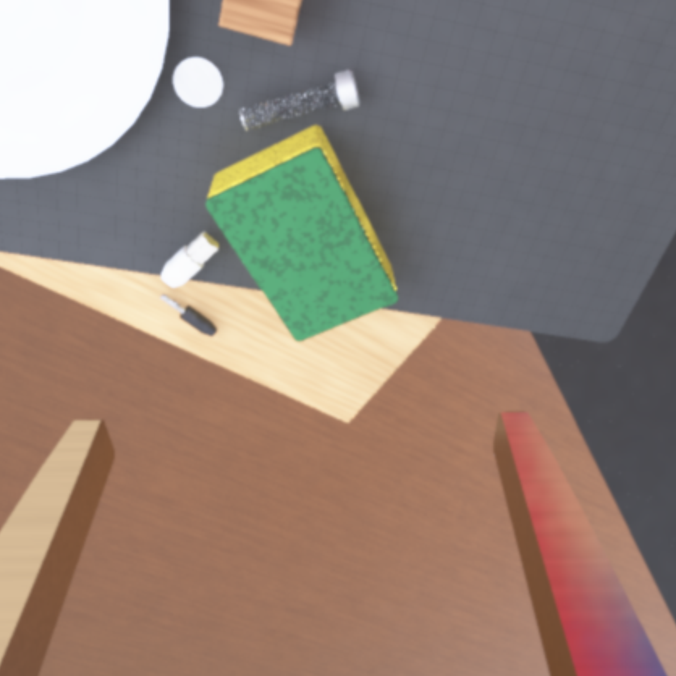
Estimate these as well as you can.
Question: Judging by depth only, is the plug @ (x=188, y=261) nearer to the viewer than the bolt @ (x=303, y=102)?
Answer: no

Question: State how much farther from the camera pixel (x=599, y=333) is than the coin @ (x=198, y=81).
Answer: Pixel (x=599, y=333) sits 11.6 centimeters further back.

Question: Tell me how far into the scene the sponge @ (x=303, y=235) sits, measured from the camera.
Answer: I'd estimate 33.6 centimeters.

